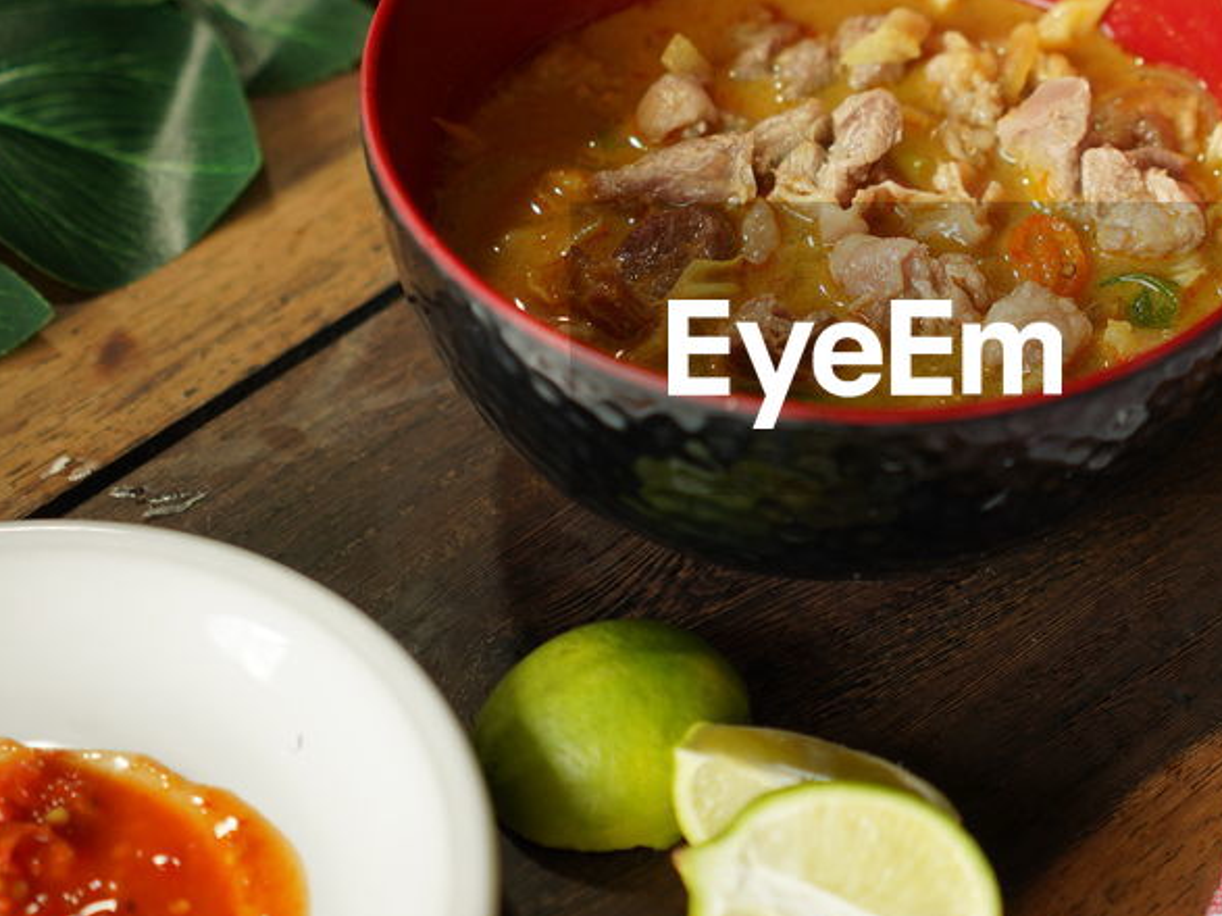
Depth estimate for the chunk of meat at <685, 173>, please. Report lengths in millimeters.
It's about 565 mm away.
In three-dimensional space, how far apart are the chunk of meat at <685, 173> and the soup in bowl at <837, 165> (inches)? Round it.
I get 1 in.
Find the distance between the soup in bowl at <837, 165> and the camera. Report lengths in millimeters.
Around 569 mm.
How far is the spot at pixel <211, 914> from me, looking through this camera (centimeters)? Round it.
Roughly 50 cm from the viewpoint.
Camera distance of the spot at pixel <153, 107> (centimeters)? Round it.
Close to 63 cm.
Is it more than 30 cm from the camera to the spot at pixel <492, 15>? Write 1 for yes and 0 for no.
1
